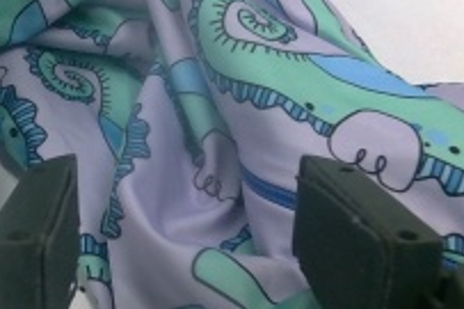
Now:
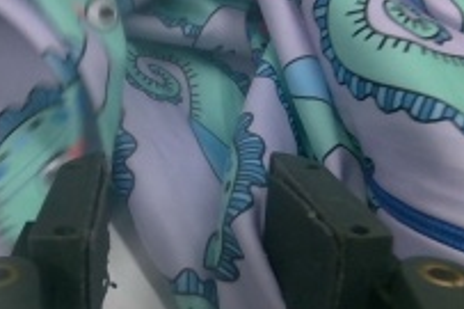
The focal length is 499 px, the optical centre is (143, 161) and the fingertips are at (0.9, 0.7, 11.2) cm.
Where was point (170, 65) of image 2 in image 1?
[86, 71]
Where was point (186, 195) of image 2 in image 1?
[88, 174]
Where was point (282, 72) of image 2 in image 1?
[169, 71]
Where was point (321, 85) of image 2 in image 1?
[199, 82]
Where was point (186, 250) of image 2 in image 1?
[86, 220]
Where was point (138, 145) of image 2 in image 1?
[47, 136]
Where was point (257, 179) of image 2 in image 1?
[138, 153]
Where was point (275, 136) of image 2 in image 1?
[161, 122]
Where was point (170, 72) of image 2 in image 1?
[85, 77]
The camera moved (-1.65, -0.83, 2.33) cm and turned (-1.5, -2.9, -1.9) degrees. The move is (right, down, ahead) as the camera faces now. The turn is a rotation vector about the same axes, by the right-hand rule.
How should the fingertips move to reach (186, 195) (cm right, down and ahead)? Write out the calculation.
Match in image 1: (88, 174)
Lens distortion: small
Without the rotation = (88, 174) rotated by (1.5, 2.9, 1.9) degrees = (113, 160)
Parallax in x = 113 - 186 = -73 px
Pixels from centre = 113 - 143 = -30 px
Depth = (focal length · move right - pixels from centre · move ahead) / parallax = (499 · (-1.65) - (-30) · 2.33) / (-73) = (-823.35 - (-69.9)) / (-73) = -753.45 / (-73) = 10.3 cm
Right of the camera = (x - centre x) · depth / focal length = (186 - 143) · 10.3 / 499 = 0.9 cm
Down from the camera = (y - centre y) · depth / focal length = (195 - 161) · 10.3 / 499 = 0.7 cm
Offset = (right, down, depth) - fingertips = (0.9, 0.7, 10.3) - (0.9, 0.7, 11.2) = (0.0, 0.0, -0.9) cm
If I closed now, would that point be between the fingertips? yes
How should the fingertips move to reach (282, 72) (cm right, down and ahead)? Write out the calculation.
Match in image 1: (169, 71)
Lens distortion: small
Without the rotation = (169, 71) rotated by (1.5, 2.9, 1.9) degrees = (198, 58)
Parallax in x = 198 - 282 = -84 px
Pixels from centre = 198 - 143 = 55 px
Depth = (focal length · move right - pixels from centre · move ahead) / parallax = (499 · (-1.65) - 55 · 2.33) / (-84) = (-823.35 - 128.15) / (-84) = -951.5 / (-84) = 11.3 cm
Right of the camera = (x - centre x) · depth / focal length = (282 - 143) · 11.3 / 499 = 3.1 cm
Down from the camera = (y - centre y) · depth / focal length = (72 - 161) · 11.3 / 499 = -2.0 cm
Offset = (right, down, depth) - fingertips = (3.1, -2.0, 11.3) - (0.9, 0.7, 11.2) = (2.2, -2.7, 0.1) cm
If I closed now, would that point be between the fingertips? no
